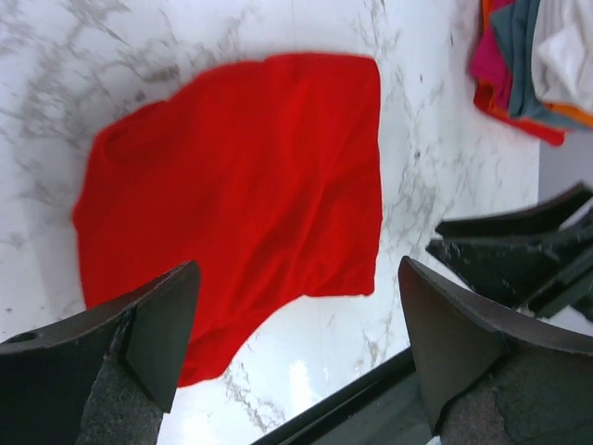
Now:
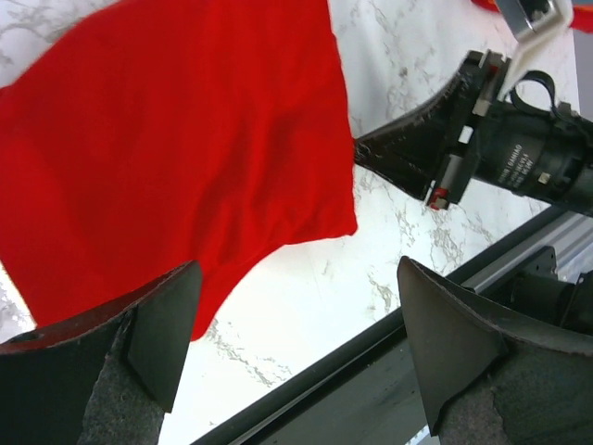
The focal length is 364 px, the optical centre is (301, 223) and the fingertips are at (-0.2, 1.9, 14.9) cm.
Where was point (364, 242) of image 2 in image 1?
[367, 302]
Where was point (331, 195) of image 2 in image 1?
[358, 257]
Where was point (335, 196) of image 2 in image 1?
[361, 259]
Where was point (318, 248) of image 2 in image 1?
[327, 302]
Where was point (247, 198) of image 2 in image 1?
[297, 252]
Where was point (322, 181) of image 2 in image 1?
[353, 244]
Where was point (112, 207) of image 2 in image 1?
[187, 248]
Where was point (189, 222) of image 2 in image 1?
[242, 268]
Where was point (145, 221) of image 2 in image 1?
[208, 263]
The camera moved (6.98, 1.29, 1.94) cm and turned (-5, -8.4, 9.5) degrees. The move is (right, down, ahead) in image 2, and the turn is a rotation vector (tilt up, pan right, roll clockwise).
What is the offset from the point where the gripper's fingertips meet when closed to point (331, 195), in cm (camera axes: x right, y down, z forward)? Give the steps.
Match in image 1: (358, 257)
Lens distortion: small
Without the rotation = (358, 257) rotated by (5, 8.4, -9.5) degrees = (416, 211)
Disparity in x = 416 - 331 = 85 px
Pixels from centre = 416 - 301 = 115 px
Depth = (focal length * move right - pixels from centre * move ahead) / disparity = (364 * 6.98 - 115 * 1.94) / 85 = (2540.72 - 223.1) / 85 = 2317.62 / 85 = 27.3 cm
Right of the camera = (x - centre x) * depth / focal length = (331 - 301) * 27.3 / 364 = 2.2 cm
Down from the camera = (y - centre y) * depth / focal length = (195 - 223) * 27.3 / 364 = -2.1 cm
Offset = (right, down, depth) - fingertips = (2.2, -2.1, 27.3) - (-0.2, 1.9, 14.9) = (2.4, -4.0, 12.4) cm
Between the fingers? no
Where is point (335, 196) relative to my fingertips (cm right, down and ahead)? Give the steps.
Match in image 1: (361, 259)
Lens distortion: small
Without the rotation = (361, 259) rotated by (5, 8.4, -9.5) degrees = (420, 213)
Disparity in x = 420 - 335 = 85 px
Pixels from centre = 420 - 301 = 119 px
Depth = (focal length * move right - pixels from centre * move ahead) / disparity = (364 * 6.98 - 119 * 1.94) / 85 = (2540.72 - 230.86) / 85 = 2309.86 / 85 = 27.2 cm
Right of the camera = (x - centre x) * depth / focal length = (335 - 301) * 27.2 / 364 = 2.5 cm
Down from the camera = (y - centre y) * depth / focal length = (196 - 223) * 27.2 / 364 = -2.0 cm
Offset = (right, down, depth) - fingertips = (2.5, -2.0, 27.2) - (-0.2, 1.9, 14.9) = (2.7, -3.9, 12.3) cm
Between the fingers? no
